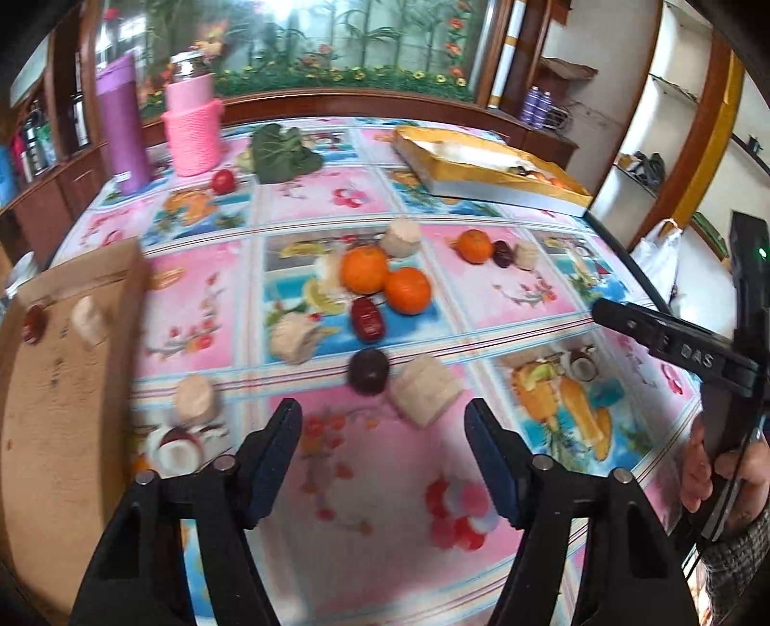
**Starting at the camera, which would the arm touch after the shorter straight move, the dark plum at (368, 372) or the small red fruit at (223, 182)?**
the dark plum

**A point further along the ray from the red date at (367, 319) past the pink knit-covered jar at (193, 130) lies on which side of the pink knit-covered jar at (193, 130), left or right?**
left

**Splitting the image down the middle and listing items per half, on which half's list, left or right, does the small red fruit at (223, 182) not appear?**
right

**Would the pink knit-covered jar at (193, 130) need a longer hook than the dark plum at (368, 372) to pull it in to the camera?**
yes

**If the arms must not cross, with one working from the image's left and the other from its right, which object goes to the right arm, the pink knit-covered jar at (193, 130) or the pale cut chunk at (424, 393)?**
the pale cut chunk

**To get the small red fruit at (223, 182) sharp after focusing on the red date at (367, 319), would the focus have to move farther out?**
yes

